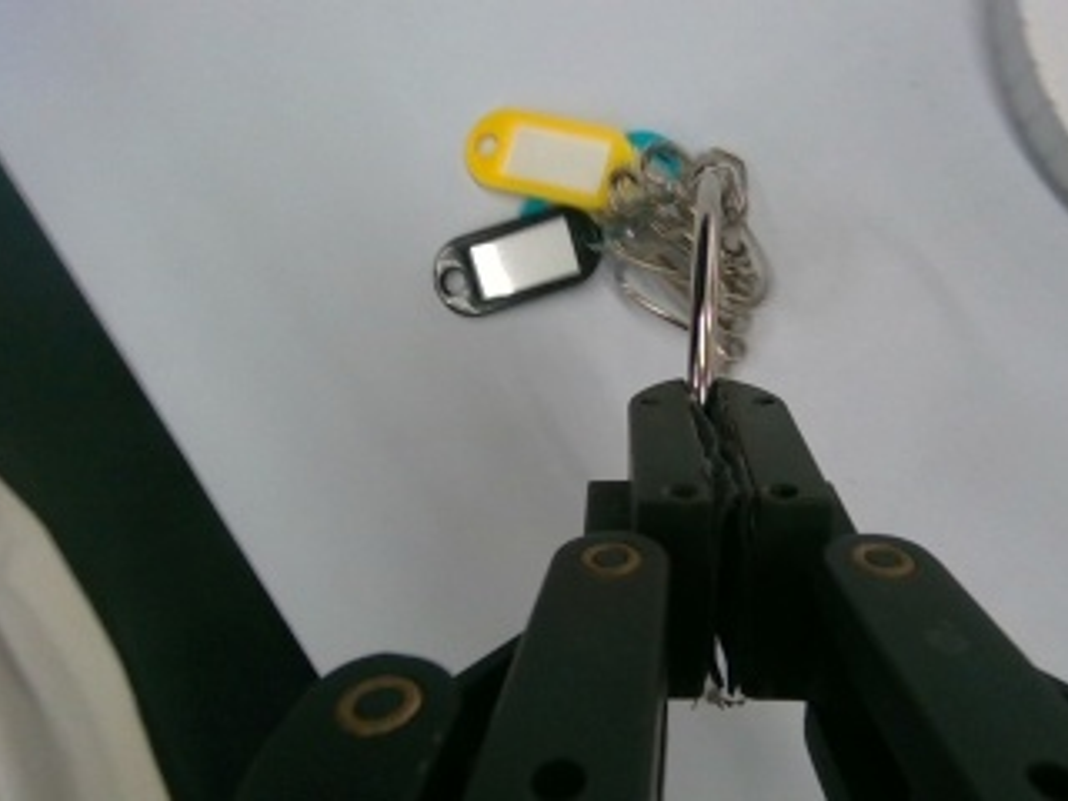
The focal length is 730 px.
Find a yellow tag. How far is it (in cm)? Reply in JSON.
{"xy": [545, 158], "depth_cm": 19.0}
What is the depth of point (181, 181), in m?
0.209
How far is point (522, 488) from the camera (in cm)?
19.8
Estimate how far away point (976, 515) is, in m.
0.184
